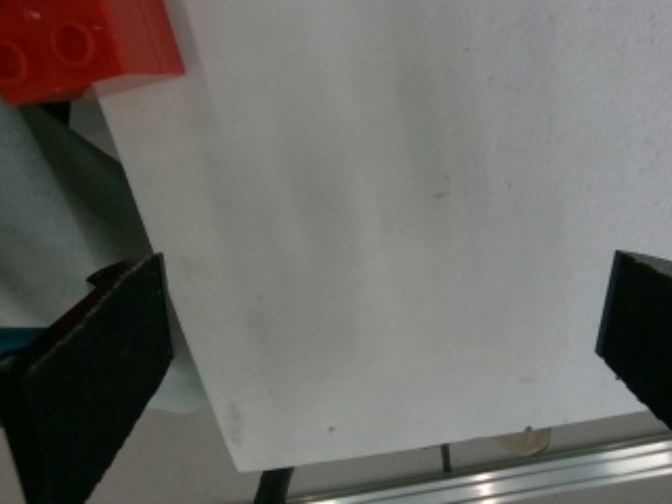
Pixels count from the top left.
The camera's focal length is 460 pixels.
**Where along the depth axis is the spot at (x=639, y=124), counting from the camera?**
14.7cm from the camera.

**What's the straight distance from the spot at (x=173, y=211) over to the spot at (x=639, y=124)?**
Estimated: 15.5cm.

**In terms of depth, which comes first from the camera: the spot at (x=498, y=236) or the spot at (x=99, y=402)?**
The spot at (x=99, y=402).

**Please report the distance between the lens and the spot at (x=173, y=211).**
Somewhere near 15.1cm.

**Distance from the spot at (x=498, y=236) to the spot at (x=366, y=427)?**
Approximately 9.0cm.

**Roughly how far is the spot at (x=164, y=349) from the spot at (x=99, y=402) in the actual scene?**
Around 2.4cm, point to point.

